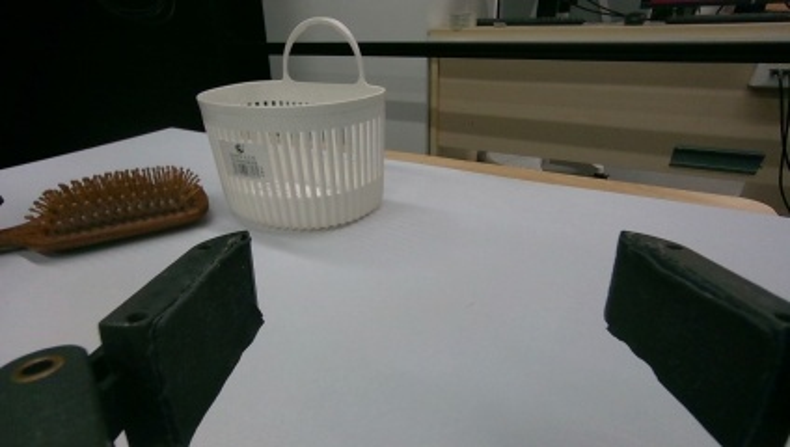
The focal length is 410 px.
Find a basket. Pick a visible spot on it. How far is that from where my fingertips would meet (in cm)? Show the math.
Where the fingertips would meet: pixel (426, 246), depth ~ 11.2 cm
Basket: pixel (293, 159), depth ~ 29.9 cm
Ahead = object depth - fingertip depth = 29.9 - 11.2 = 18.7 cm
Right of the fingertips ~ -8.3 cm
Down from the fingertips ~ -5.4 cm
Distance = sqrt(ahead**2 + right**2 + down**2) = sqrt(18.7**2 + (-8.3)**2 + (-5.4)**2) = 21.2 cm
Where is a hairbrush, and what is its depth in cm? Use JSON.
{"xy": [112, 211], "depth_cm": 31.1}
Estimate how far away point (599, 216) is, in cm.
33.9
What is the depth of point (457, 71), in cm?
142.2
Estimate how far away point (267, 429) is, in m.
0.17
